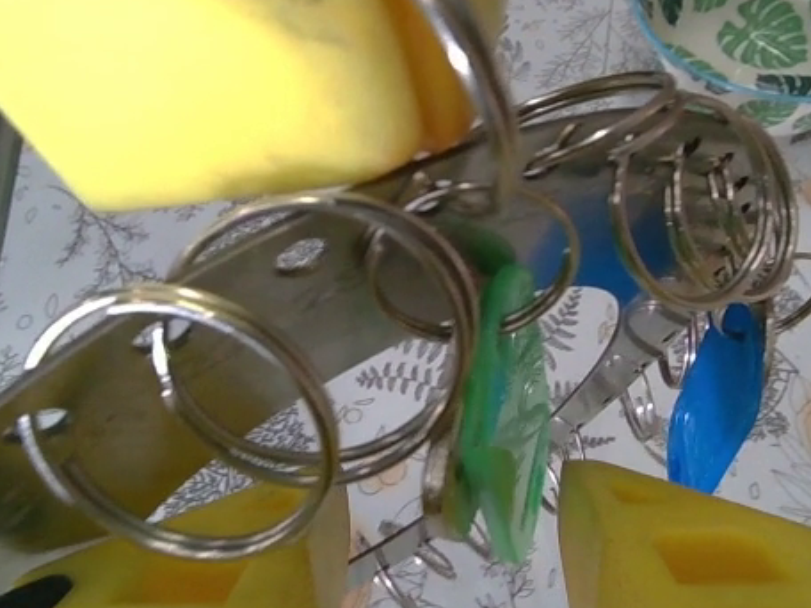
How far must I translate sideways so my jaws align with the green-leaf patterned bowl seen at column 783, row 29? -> 175 millimeters right
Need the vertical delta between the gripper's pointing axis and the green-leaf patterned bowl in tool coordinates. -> 16 millimeters up
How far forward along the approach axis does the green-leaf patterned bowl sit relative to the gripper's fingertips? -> 295 millimeters
